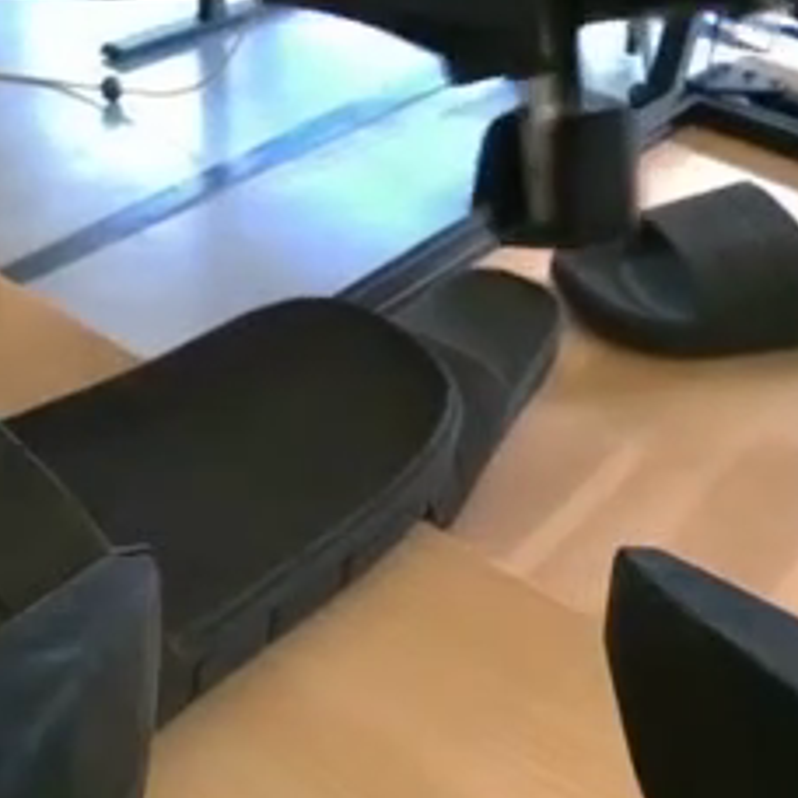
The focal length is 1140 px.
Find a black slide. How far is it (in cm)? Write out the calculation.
Pixel: (726, 281)
Endpoints: (756, 185), (771, 349)
Apparent size = sqrt((771 - 756)**2 + (349 - 185)**2) = 165 px
Actual size ~ 9.1 cm
Distance = focal length * actual size / apparent size = 1140 * 9.1 / 165 = 62.9 cm
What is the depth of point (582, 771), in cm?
24.3
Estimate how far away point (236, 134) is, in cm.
274.2
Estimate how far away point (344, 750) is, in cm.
24.4
